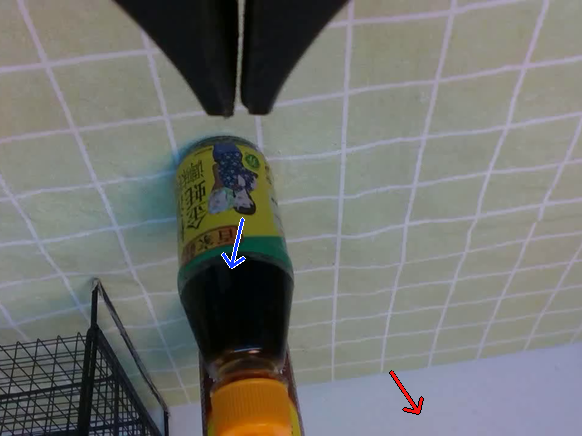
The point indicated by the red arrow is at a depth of 535 mm.
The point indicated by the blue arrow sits 238 mm from the camera.
